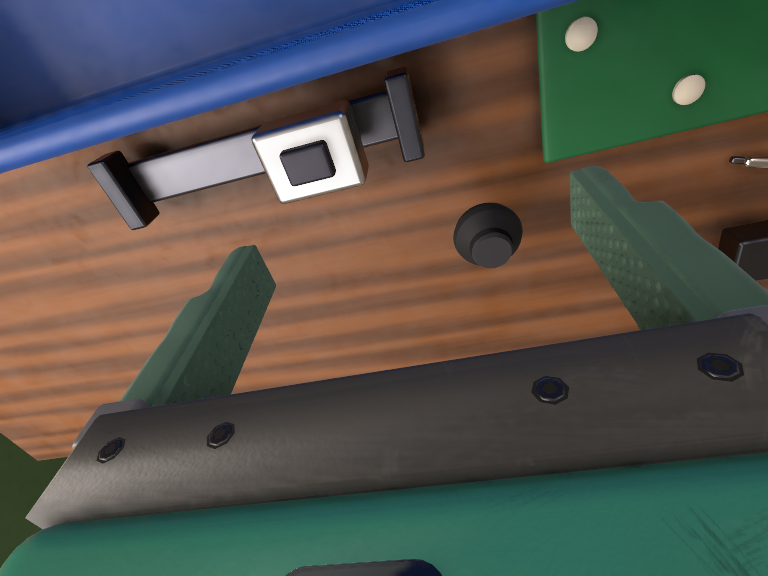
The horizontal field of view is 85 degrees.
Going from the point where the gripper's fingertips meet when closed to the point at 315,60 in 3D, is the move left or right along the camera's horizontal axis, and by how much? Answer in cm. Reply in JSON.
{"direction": "left", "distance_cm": 4.0}

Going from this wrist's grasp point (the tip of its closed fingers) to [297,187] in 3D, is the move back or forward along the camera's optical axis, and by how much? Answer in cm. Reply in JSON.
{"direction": "forward", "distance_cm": 16.7}

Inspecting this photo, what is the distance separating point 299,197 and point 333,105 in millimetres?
71

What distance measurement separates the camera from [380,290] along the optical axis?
1.589 feet

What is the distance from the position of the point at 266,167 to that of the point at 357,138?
7.1 cm

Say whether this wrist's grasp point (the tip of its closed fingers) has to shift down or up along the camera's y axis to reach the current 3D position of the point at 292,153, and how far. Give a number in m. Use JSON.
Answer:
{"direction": "up", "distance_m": 0.075}

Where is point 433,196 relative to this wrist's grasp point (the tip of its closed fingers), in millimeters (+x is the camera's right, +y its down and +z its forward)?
(40, -70, 262)

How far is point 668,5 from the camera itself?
0.983 ft

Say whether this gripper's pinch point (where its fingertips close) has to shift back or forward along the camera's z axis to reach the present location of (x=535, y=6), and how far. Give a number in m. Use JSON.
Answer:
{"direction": "forward", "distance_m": 0.028}

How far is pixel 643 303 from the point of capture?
9.8cm

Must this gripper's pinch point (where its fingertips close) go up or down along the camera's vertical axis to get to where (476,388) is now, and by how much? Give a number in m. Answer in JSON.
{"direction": "down", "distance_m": 0.034}

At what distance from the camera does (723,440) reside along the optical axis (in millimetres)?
46

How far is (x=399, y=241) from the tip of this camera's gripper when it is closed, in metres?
0.295

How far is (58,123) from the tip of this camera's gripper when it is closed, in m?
0.203

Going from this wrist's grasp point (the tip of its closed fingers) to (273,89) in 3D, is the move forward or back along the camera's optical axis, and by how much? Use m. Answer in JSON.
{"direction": "forward", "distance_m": 0.054}

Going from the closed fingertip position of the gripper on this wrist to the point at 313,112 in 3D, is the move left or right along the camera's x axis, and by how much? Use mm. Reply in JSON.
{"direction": "left", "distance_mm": 59}

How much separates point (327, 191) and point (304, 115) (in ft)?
0.182

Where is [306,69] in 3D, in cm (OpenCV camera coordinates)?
(-3.6, -10.2, 19.7)

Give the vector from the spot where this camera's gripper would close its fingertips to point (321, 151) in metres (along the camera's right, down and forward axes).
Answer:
(-0.052, -0.076, 0.142)

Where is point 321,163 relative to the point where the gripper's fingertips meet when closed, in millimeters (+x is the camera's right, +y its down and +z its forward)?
(-53, -69, 147)
